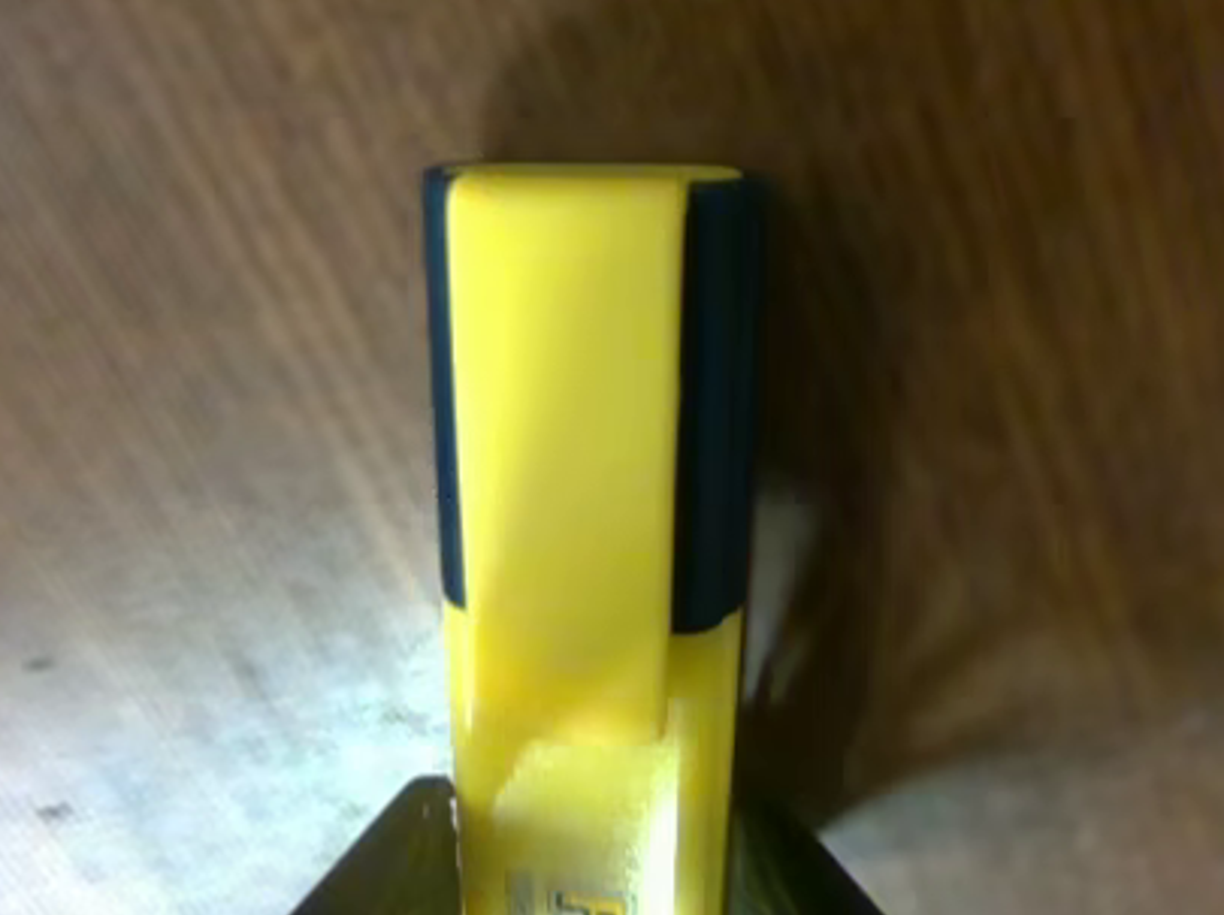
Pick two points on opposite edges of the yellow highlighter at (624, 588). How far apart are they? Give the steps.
Actual size ~ 2.3 cm
Edges: (445, 588), (741, 588)
Apparent size = 741 - 445 = 296 px
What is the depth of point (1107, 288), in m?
0.074
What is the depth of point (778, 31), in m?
0.072
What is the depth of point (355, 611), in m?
0.099
